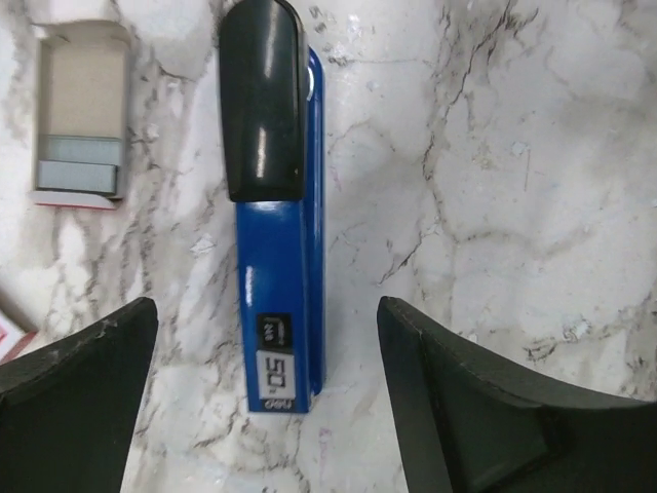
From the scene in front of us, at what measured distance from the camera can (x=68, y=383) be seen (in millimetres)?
83

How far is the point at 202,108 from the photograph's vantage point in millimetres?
193

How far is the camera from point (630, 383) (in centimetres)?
19.5

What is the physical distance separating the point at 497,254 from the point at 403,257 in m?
0.039

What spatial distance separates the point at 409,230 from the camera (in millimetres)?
194

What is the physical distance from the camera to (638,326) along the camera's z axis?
195mm

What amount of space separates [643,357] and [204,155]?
20.5cm

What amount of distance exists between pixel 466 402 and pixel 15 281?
0.208 m

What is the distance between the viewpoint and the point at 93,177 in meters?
0.185

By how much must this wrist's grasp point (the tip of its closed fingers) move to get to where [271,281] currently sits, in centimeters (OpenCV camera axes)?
(0.0, -0.8, 0.3)

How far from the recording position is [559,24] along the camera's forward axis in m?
0.190

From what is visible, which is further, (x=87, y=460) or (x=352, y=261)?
(x=352, y=261)

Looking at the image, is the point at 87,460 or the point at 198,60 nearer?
the point at 87,460

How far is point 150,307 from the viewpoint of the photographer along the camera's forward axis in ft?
0.445

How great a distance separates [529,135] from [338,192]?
8.2 centimetres

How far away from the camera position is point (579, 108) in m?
0.192

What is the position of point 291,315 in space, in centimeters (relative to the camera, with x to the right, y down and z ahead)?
(-1.3, 2.4, 15.4)

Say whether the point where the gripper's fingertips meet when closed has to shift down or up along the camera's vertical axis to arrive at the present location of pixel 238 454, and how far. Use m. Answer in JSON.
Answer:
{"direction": "down", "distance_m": 0.074}

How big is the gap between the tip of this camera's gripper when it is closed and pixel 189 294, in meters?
0.064

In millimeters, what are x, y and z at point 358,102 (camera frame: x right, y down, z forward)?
(13, -62, 192)

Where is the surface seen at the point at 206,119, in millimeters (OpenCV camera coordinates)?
(-54, -56, 193)

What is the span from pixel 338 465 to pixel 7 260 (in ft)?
0.592

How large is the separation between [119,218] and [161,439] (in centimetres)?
10.4

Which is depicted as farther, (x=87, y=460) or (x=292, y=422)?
(x=292, y=422)

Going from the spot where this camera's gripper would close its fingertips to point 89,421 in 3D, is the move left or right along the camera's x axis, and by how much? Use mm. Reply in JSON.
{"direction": "left", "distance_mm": 32}
